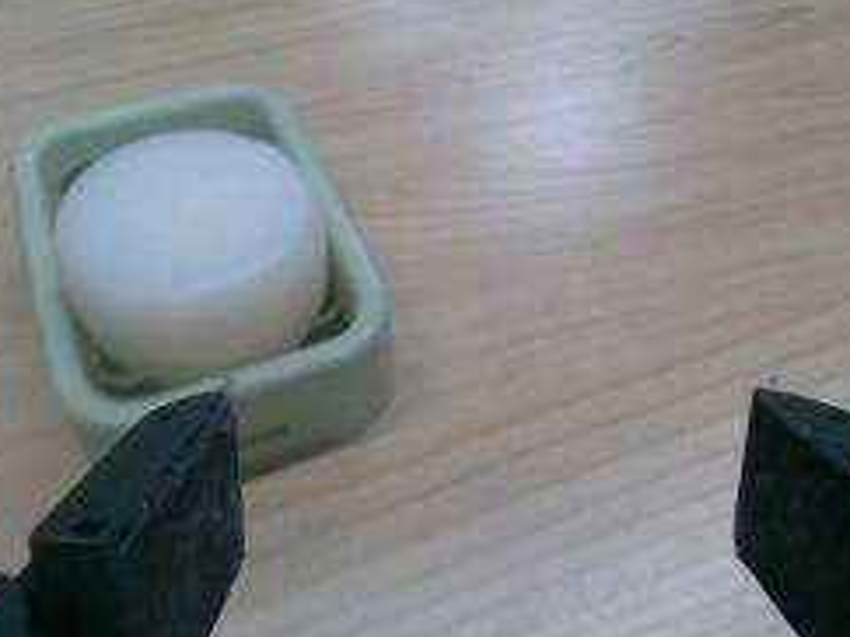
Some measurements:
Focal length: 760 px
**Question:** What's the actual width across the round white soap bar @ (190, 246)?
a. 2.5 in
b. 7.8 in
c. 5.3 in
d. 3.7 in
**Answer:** a

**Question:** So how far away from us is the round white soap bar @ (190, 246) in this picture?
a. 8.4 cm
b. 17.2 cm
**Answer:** b

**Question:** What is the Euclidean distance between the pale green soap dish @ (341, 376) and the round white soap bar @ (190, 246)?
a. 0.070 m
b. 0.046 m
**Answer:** b

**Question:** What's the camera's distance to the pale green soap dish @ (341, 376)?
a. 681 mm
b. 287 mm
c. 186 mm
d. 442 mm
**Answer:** c

